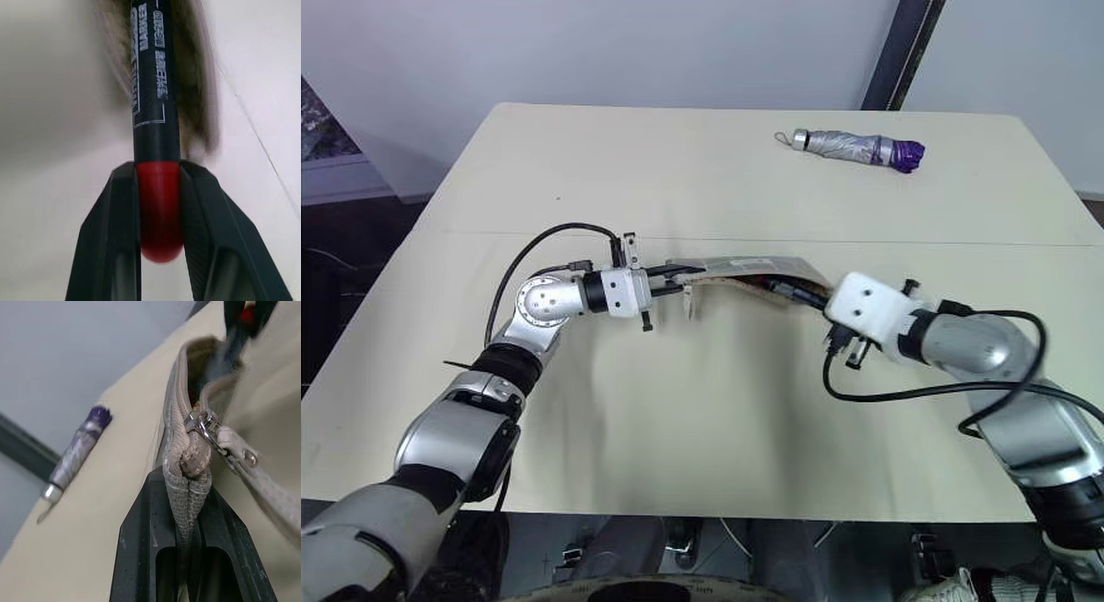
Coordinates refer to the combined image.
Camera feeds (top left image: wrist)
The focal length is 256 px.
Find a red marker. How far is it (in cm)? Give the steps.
Position in the image: (153, 87)
Edge pixels: (132, 128), (179, 125)
Size in pixels = √((179 − 132)² + (128 − 125)²) = 47 px
Physical size ≈ 1.8 cm
Depth = focal length × physical size ÷ size in pixels = 256 × 1.8 ÷ 47 = 9.8 cm
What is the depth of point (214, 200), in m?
0.068
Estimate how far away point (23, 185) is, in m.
0.131
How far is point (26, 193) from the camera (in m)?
0.130
